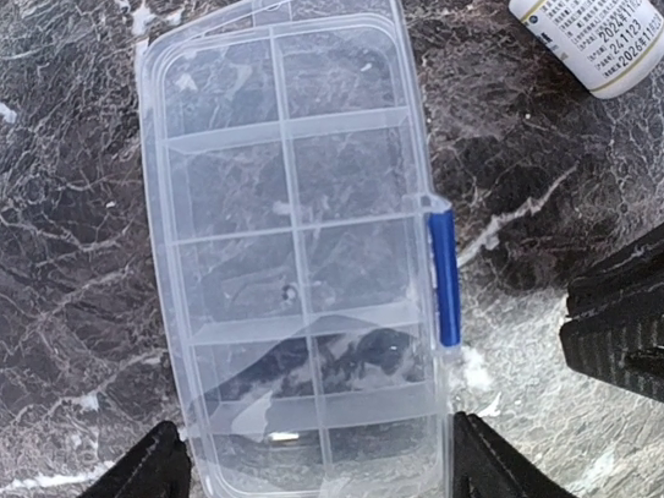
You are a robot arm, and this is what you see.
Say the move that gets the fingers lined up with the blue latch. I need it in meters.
0.022m right / 0.048m up

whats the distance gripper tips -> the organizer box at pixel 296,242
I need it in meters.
0.053m

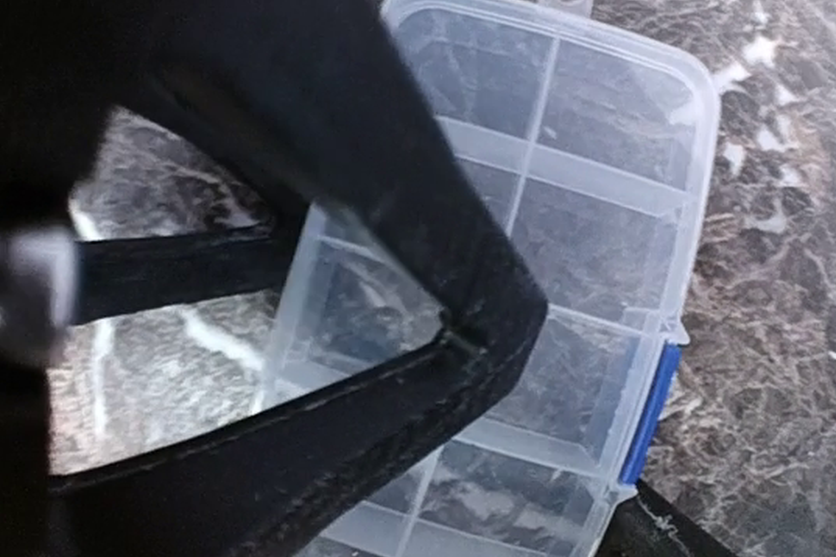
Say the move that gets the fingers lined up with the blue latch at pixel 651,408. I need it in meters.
0.043m right / 0.029m up

